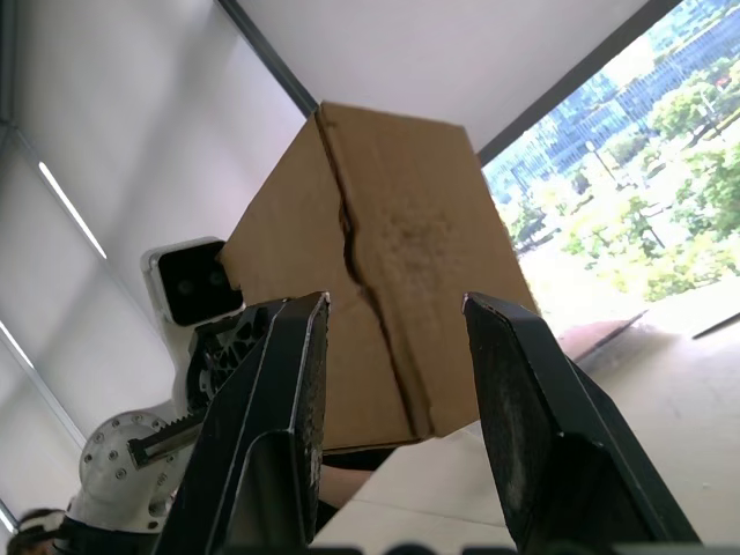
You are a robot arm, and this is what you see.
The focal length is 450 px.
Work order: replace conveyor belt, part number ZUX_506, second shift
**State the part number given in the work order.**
ZUX_506

**distance the surface at [343, 110] and the box at [405, 230]
Tell me briefly.**
Straight line: 3.7cm.

**From where the camera sits, does the surface at [249, 406] lie nearer than the surface at [431, 215]?**
Yes

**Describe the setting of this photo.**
It is a bright indoor space with pale walls and a big window looking out on trees and buildings.

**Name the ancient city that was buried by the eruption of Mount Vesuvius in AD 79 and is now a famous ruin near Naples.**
Pompeii

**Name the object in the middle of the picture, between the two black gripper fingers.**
It is a brown cardboard box with a dented, uneven seam.

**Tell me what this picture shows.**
A tilted view past two black gripper fingers shows a worn cardboard box, with part of a white and black robot arm at the left and a sunny window at the right.

**depth of the box at [405, 230]
Tell me briefly.**
The camera is 12.4cm from the box at [405, 230].

